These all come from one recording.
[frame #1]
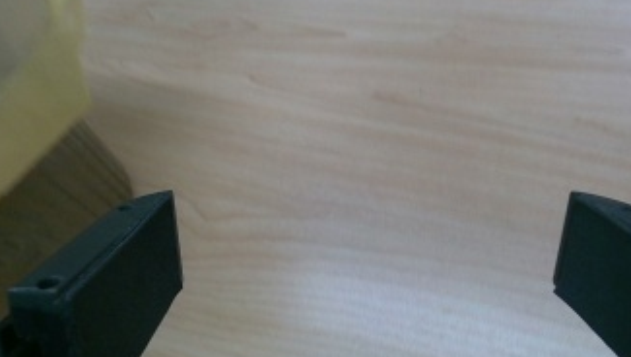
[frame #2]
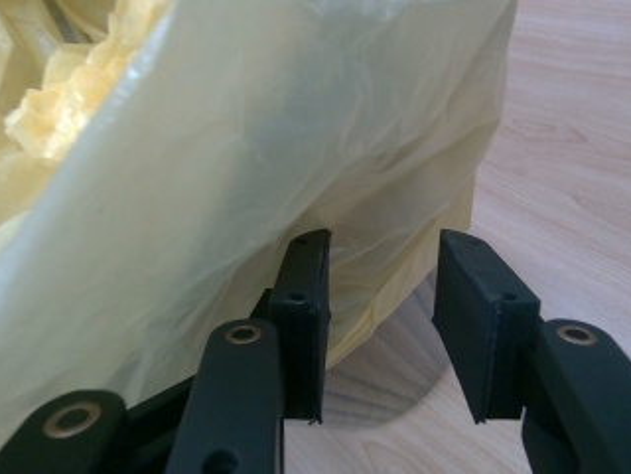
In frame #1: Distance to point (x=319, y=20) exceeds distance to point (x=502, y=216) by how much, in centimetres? 10.4
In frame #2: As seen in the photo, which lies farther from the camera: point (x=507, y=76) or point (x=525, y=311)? point (x=507, y=76)
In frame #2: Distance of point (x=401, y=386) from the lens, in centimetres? 29.7
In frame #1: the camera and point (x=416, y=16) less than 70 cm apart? yes
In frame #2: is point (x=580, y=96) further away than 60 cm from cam no
